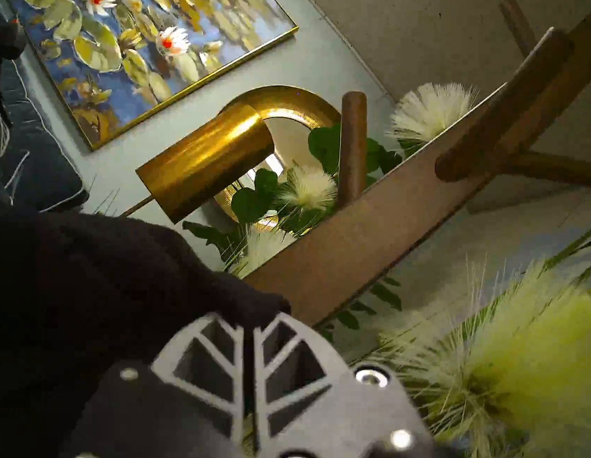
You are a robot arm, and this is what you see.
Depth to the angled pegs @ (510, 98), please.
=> Around 0.25 meters.
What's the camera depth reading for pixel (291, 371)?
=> The depth is 0.10 meters.
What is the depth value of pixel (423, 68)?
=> 1.53 meters from the camera.
